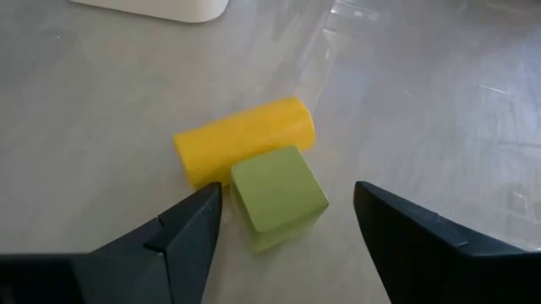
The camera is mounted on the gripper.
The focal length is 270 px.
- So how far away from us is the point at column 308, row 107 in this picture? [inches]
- 6.5 in
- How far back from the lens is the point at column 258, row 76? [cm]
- 17.5 cm
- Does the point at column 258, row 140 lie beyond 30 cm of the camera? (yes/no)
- no
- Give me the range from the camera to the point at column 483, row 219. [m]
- 0.136 m
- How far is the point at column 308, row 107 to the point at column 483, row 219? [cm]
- 10.8 cm
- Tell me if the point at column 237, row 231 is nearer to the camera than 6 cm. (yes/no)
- no
